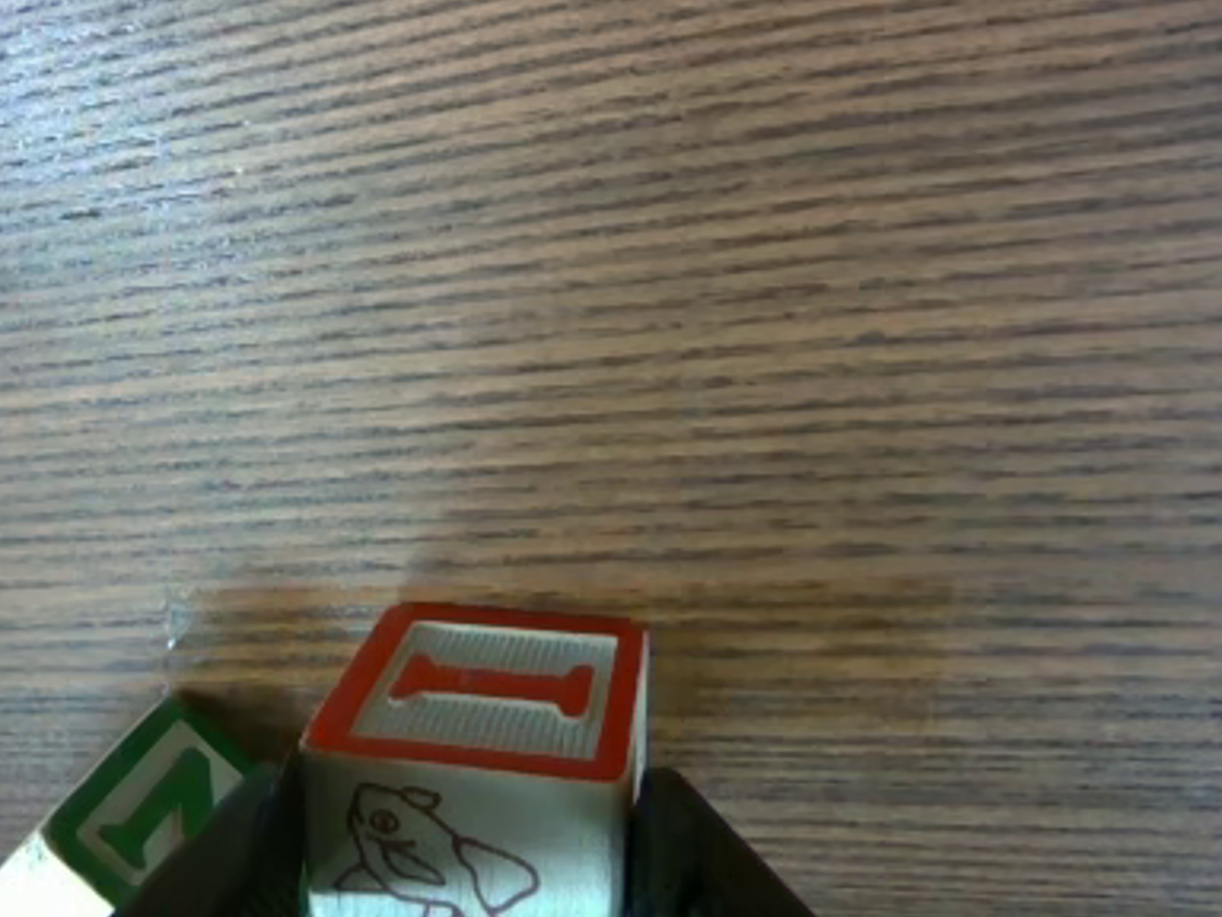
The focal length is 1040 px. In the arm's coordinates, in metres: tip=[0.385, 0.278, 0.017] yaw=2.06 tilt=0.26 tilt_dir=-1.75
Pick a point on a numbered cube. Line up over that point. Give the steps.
Numbered cube: pixel (472, 746)
Spot straight below the gripper: (465, 815)
Offset right in the image ~ 0.001 m
Offset up in the image ~ 0.008 m
Image right, in the arm's axes = (cos(yaw), sin(yaw)) = (cos(2.06), sin(2.06)) = (-0.470, 0.883)
Image up, in the arm's axes = (-sin(yaw), cos(yaw)) = (-0.883, -0.470)
Move = offset right * image right + offset up * image up = 0.001 * (-0.470, 0.883) + 0.008 * (-0.883, -0.470) = (-0.008, -0.003) m
New position = tip + move = (0.385, 0.278) + (-0.008, -0.003) = (0.377, 0.275) m
Distance to move = sqrt((-0.008)**2 + (-0.003)**2) = 0.009 m
Lined up before the move (within 0.02 m)? 0.009 < 0.02, so yes
